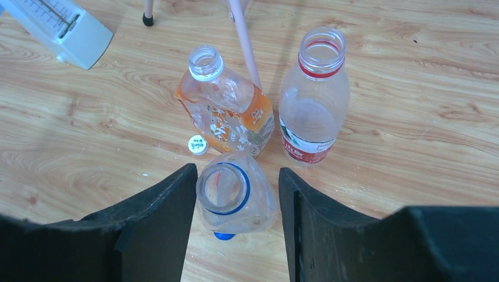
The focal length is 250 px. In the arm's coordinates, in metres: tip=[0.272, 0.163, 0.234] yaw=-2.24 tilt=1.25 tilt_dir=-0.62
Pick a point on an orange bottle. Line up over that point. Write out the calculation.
Orange bottle: at (228, 106)
Spot straight below the gripper: (267, 207)
Error right in the picture ≈ -0.024 m
Error up in the picture ≈ 0.083 m
Picture right, in the arm's axes = (cos(yaw), sin(yaw)) = (cos(-2.24), sin(-2.24)) = (-0.620, -0.784)
Picture up, in the arm's axes = (-sin(yaw), cos(yaw)) = (0.784, -0.620)
Move = error right · picture right + error up · picture up = -0.024 · (-0.620, -0.784) + 0.083 · (0.784, -0.620) = (0.080, -0.033) m
Target = tip + move = (0.272, 0.163) + (0.080, -0.033) = (0.352, 0.130) m
Distance to move = √(0.080² + (-0.033)²) = 0.087 m
Lined up before moving (within 0.02 m)? 0.087 ≥ 0.02, so no
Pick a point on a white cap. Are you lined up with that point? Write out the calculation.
White cap: at (198, 145)
Spot straight below the gripper: (267, 207)
Error right in the picture ≈ -0.102 m
Error up in the picture ≈ 0.093 m
Picture right, in the arm's axes = (cos(yaw), sin(yaw)) = (cos(-2.24), sin(-2.24)) = (-0.620, -0.784)
Picture up, in the arm's axes = (-sin(yaw), cos(yaw)) = (0.784, -0.620)
Move = error right · picture right + error up · picture up = -0.102 · (-0.620, -0.784) + 0.093 · (0.784, -0.620) = (0.136, 0.022) m
Target = tip + move = (0.272, 0.163) + (0.136, 0.022) = (0.408, 0.185) m
Distance to move = √(0.136² + 0.022²) = 0.138 m
Lined up (within 0.02 m)? 0.138 ≥ 0.02, so no
